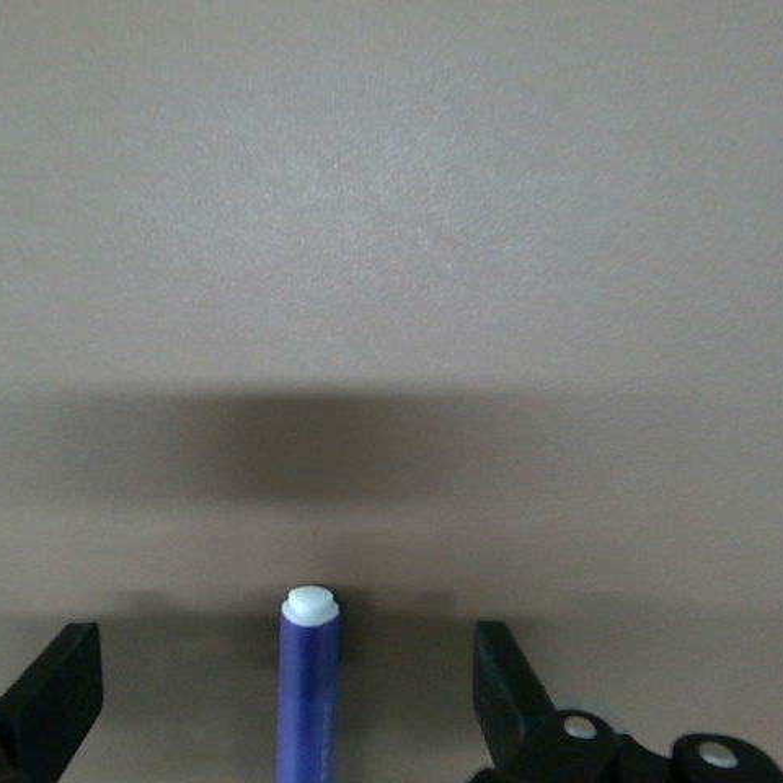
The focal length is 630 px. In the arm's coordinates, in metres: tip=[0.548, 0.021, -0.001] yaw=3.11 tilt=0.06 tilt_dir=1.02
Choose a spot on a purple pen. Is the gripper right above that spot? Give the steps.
Purple pen: at (310, 694)
Where the gripper would land: (288, 637)
Gap right in the image ≈ 0.005 m
Gap up in the image ≈ -0.013 m
Image right, in the arm's axes = (cos(yaw), sin(yaw)) = (cos(3.11), sin(3.11)) = (-1.000, 0.032)
Image up, in the arm's axes = (-sin(yaw), cos(yaw)) = (-0.032, -1.000)
Move = gap right × image right + gap up × image up = 0.005 × (-1.000, 0.032) + (-0.013) × (-0.032, -1.000) = (-0.005, 0.013) m
Goal = tip + move = (0.548, 0.021) + (-0.005, 0.013) = (0.543, 0.034) m
Length of the move = √((-0.005)² + 0.013²) = 0.014 m
Lined up (within 0.02 m)? 0.014 < 0.02, so yes
